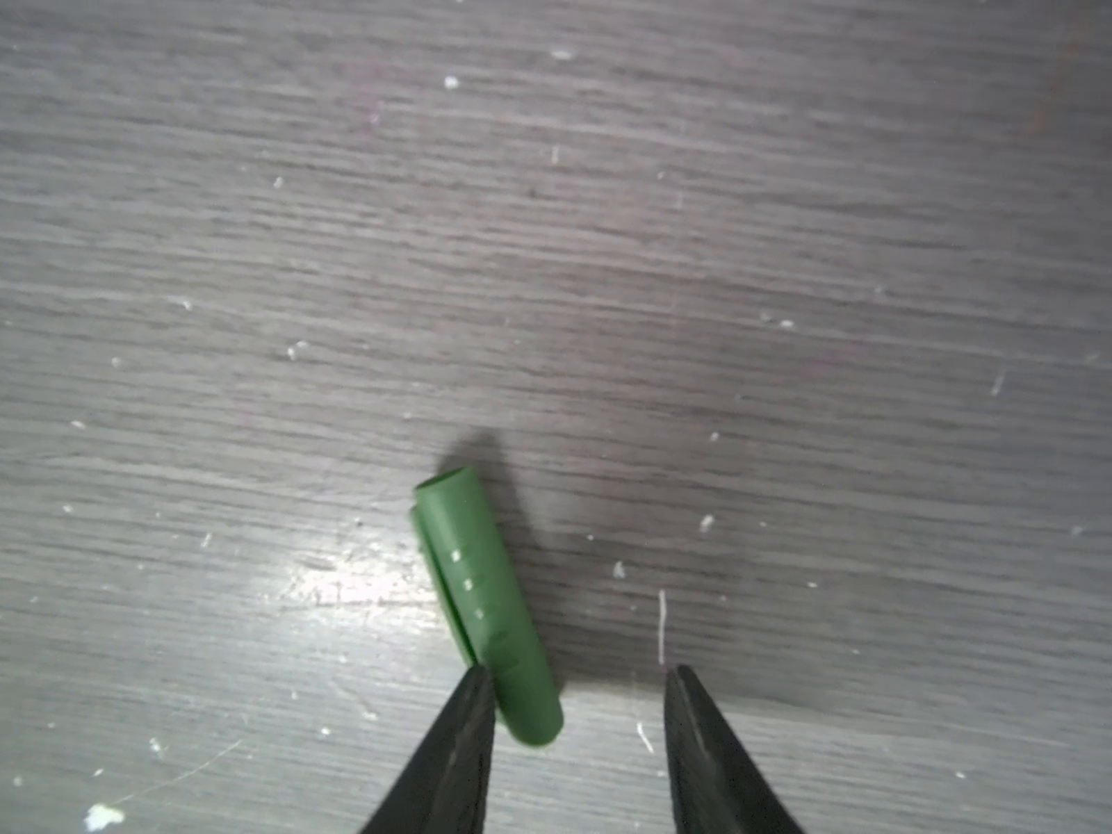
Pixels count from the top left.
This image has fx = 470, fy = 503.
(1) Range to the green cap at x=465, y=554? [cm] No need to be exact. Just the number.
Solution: 9
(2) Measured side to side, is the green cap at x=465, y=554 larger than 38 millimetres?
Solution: no
